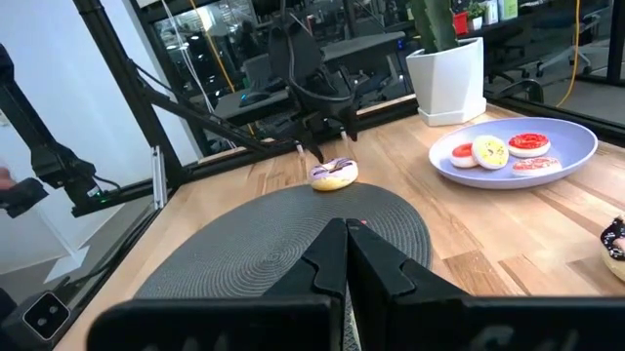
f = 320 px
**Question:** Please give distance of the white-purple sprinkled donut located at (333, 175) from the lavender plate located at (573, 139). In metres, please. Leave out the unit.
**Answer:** 0.322

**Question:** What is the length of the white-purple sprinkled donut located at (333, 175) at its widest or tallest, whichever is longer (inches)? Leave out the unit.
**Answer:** 3.1

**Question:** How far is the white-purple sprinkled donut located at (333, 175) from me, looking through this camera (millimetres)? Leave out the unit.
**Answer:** 492

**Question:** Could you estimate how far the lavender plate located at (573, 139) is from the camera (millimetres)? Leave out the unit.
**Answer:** 409

